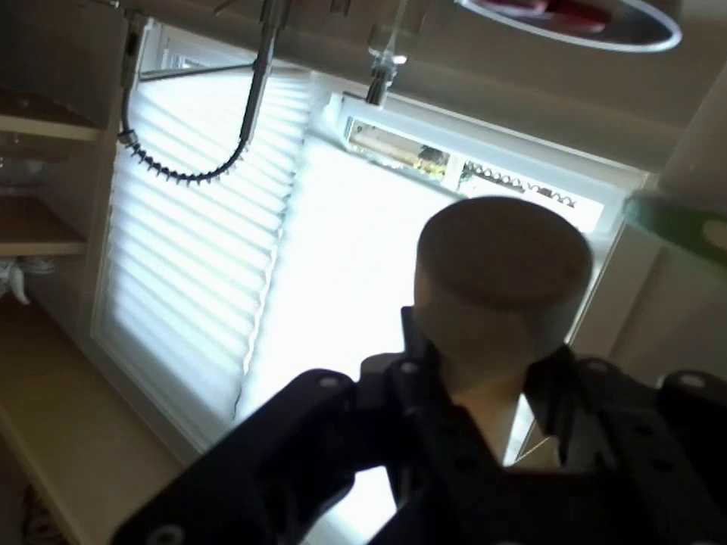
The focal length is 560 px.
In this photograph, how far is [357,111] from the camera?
1038 millimetres

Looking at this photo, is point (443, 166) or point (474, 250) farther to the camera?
point (443, 166)

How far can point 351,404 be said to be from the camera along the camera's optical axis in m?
0.114

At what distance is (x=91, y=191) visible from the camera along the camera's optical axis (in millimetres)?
1567

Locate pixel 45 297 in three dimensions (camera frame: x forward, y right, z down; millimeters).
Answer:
(1765, -1005, 80)

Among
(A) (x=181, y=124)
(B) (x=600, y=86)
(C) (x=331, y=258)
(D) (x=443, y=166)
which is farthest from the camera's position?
(A) (x=181, y=124)

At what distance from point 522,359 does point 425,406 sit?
3.1 cm

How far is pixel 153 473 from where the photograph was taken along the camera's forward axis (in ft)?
4.490

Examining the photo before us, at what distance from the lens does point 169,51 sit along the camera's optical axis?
1493mm

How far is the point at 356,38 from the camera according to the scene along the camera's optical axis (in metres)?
0.962

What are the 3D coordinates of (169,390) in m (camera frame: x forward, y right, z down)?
(1.488, -0.519, 0.317)

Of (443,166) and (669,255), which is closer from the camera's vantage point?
(669,255)

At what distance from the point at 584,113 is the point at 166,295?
3.646ft

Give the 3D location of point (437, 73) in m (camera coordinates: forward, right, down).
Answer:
(0.860, 0.114, -0.309)

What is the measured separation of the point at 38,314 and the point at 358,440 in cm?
191.1

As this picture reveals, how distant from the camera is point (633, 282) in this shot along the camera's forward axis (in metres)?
0.462

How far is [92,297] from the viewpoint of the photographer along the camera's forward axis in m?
1.619

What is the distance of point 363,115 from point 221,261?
51.0 cm

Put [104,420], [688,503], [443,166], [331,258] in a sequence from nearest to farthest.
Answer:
[688,503], [443,166], [331,258], [104,420]

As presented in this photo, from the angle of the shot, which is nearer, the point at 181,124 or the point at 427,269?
the point at 427,269

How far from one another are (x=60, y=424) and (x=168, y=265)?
489 mm

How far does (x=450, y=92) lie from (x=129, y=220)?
1.020m

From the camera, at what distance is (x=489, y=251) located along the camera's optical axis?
12.0 centimetres
